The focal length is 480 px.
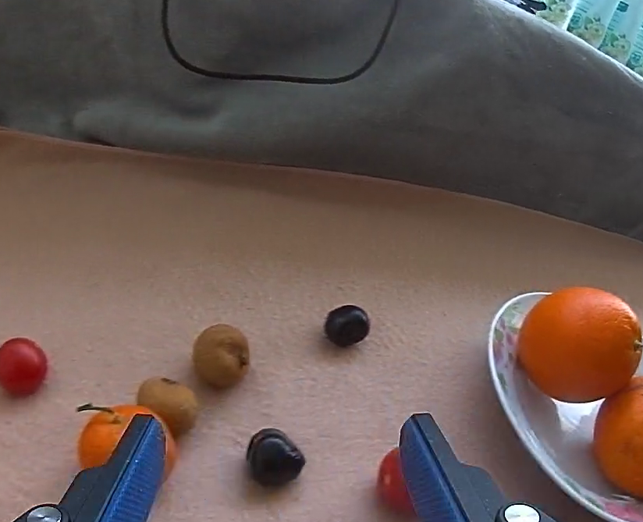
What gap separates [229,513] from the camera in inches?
6.49

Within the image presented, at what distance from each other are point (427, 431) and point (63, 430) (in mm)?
151

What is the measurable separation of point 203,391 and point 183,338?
34 mm

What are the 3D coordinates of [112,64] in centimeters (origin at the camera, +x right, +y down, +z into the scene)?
(-15.0, -14.9, 31.0)

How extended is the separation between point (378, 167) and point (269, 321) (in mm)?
178

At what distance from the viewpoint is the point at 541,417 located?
242mm

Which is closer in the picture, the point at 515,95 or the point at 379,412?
the point at 379,412

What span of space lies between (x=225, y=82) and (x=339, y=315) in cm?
19.3

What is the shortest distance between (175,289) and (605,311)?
23.3 centimetres

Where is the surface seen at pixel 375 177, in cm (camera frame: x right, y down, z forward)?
(4.5, -6.9, 38.9)

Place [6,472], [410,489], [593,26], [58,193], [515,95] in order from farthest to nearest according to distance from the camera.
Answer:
1. [593,26]
2. [515,95]
3. [58,193]
4. [6,472]
5. [410,489]

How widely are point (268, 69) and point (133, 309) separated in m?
0.195

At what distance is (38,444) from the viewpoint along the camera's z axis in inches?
6.33

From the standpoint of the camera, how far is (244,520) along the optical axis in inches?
6.46

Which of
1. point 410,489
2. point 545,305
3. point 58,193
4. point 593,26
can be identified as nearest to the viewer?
point 410,489

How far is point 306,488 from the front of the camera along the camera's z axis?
0.604 feet

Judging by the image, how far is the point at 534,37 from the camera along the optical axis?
0.336 meters

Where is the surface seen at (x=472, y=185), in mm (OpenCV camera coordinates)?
(136, -69, 414)

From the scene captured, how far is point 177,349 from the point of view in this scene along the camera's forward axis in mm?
225

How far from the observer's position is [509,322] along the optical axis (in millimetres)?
273

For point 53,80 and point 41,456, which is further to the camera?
point 53,80

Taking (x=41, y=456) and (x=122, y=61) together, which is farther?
(x=122, y=61)

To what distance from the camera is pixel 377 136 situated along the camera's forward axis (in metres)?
0.355
